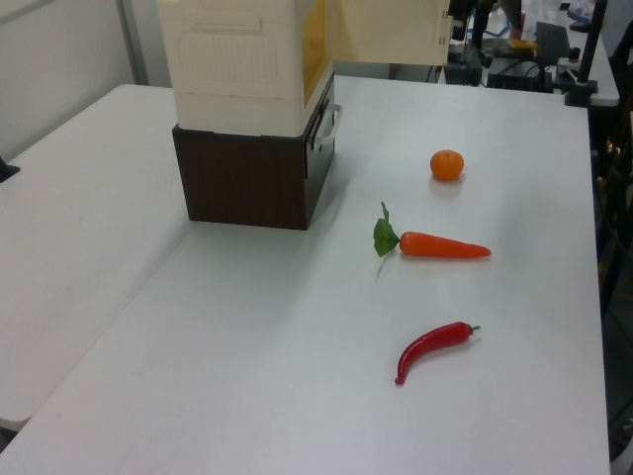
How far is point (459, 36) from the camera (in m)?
1.079
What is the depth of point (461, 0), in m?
1.032
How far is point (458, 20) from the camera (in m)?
1.065
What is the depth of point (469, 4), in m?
1.056
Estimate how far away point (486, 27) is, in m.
1.143
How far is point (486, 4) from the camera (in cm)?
112.5
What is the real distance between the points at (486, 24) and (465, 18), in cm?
10.5
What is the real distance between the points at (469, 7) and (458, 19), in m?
0.026
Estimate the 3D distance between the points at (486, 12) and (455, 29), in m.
0.101
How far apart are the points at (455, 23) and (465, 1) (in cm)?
4.7
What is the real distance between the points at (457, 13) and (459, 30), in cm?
3.5
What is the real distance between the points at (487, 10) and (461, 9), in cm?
11.9
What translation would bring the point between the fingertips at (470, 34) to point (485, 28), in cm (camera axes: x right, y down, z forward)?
3.4, -1.9, 2.2
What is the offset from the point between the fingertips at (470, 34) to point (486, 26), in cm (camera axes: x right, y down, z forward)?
3.5, -2.1, 1.9
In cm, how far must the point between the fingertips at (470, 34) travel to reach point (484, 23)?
4.5
